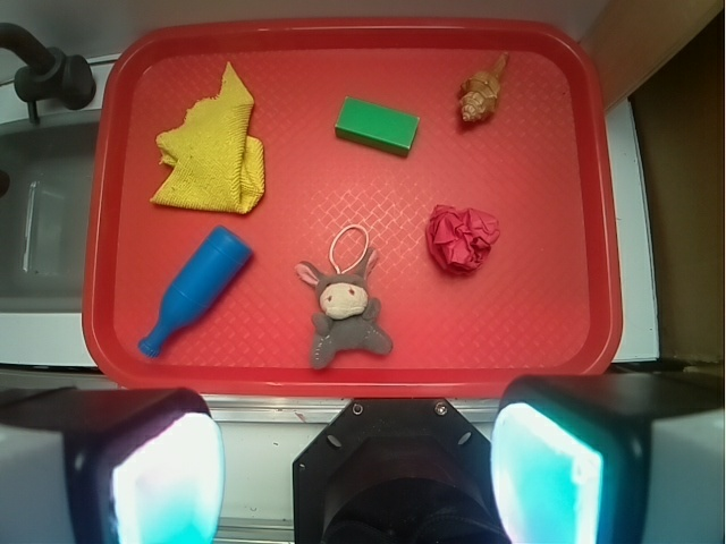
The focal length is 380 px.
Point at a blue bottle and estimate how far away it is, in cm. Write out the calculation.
Pixel: (199, 287)
Endpoints: (144, 353), (237, 237)
Size in the image = sqrt((237 - 144)**2 + (353 - 237)**2) = 149 px
Actual size ~ 12.2 cm
Distance from the camera = focal length * actual size / size in the image = 380 * 12.2 / 149 = 31.1 cm
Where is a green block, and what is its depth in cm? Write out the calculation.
Pixel: (378, 124)
Endpoints: (338, 114), (414, 138)
Size in the image = sqrt((414 - 338)**2 + (138 - 114)**2) = 80 px
Actual size ~ 6.7 cm
Distance from the camera = focal length * actual size / size in the image = 380 * 6.7 / 80 = 31.8 cm
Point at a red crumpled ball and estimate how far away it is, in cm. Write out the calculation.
Pixel: (462, 236)
Endpoints: (446, 272), (471, 208)
Size in the image = sqrt((471 - 446)**2 + (272 - 208)**2) = 69 px
Actual size ~ 5.3 cm
Distance from the camera = focal length * actual size / size in the image = 380 * 5.3 / 69 = 29.2 cm
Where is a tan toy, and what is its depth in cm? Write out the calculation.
Pixel: (482, 92)
Endpoints: (463, 83), (499, 91)
Size in the image = sqrt((499 - 463)**2 + (91 - 83)**2) = 37 px
Actual size ~ 3.1 cm
Distance from the camera = focal length * actual size / size in the image = 380 * 3.1 / 37 = 31.8 cm
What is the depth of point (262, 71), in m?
0.328
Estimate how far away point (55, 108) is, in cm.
34.2
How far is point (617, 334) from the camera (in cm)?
28.5
